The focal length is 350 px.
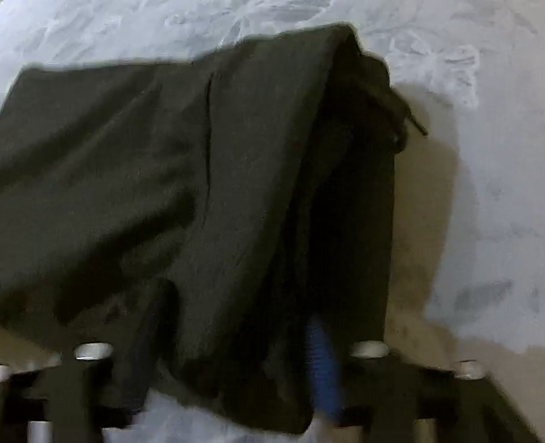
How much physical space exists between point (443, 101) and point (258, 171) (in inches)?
4.46

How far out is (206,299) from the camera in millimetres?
106

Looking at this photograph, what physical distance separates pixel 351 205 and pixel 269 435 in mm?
98

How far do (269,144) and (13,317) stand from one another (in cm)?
17.1

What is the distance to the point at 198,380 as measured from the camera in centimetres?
10.1

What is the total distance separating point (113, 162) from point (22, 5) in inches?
26.23

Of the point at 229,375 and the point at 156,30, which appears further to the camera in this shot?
the point at 156,30

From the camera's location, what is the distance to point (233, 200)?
0.393 feet

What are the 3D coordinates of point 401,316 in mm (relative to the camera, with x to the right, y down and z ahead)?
(51, 38, 128)

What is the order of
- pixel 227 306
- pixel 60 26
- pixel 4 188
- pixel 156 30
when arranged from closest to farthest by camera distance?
pixel 227 306, pixel 4 188, pixel 156 30, pixel 60 26

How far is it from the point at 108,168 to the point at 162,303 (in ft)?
0.335

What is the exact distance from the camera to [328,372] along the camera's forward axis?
7.7cm

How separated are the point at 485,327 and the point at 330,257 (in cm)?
7.2

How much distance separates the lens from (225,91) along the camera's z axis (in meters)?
0.149

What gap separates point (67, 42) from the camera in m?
0.300

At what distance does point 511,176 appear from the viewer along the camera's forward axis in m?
0.136

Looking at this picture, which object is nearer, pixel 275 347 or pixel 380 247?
pixel 275 347

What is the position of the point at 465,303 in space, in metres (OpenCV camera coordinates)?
(0.079, 0.034, 0.123)

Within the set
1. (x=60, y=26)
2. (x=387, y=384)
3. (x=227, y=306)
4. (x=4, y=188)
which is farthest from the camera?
(x=60, y=26)

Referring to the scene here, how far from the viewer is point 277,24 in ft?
0.697

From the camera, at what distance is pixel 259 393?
110mm

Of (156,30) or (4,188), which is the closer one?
(4,188)

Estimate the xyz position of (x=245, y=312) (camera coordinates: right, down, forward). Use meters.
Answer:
(-0.008, 0.028, 0.105)
